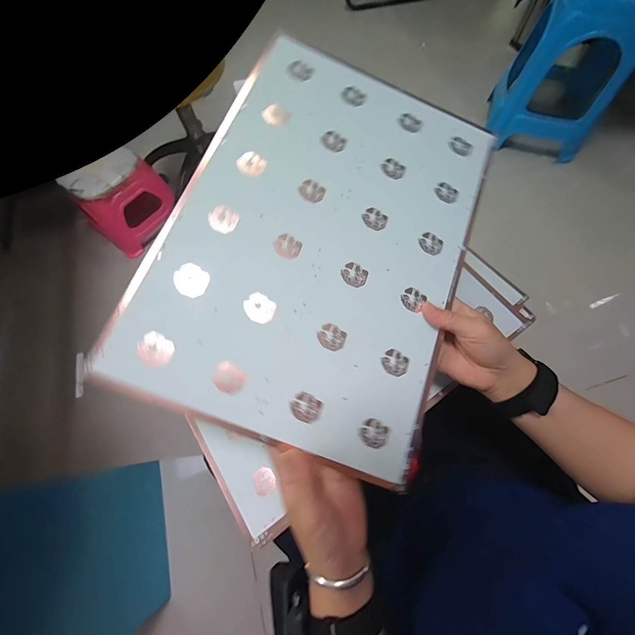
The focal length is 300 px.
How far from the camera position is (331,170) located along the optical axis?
322 mm

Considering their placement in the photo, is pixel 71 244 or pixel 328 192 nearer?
pixel 328 192

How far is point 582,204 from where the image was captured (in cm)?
128.8

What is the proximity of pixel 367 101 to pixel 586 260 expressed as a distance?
1.708 m

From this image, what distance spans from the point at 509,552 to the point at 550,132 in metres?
1.375

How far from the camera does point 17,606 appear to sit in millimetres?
433

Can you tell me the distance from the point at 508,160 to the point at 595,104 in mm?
286

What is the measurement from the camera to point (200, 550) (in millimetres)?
796

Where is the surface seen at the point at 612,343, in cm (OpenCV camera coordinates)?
(163.9, 14.0, 165.1)

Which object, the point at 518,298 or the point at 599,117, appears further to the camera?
the point at 599,117

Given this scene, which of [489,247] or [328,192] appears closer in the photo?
[328,192]

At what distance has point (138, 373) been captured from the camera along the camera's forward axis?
0.805ft

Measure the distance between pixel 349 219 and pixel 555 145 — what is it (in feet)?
4.225

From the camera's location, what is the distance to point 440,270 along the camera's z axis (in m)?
0.323

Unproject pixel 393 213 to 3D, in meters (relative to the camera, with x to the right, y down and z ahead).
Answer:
(0.083, -0.114, 0.323)

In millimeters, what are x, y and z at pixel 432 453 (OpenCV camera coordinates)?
(201, 237, 525)

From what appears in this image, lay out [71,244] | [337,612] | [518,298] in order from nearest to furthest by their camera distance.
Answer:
[337,612], [518,298], [71,244]

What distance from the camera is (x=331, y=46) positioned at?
5.052 ft

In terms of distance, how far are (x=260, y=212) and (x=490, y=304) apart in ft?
1.069

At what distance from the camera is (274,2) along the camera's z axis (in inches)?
52.24

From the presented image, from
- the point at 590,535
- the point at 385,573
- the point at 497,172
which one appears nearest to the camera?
the point at 590,535

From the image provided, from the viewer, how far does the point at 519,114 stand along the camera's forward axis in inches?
41.30

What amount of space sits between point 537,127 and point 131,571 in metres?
1.737
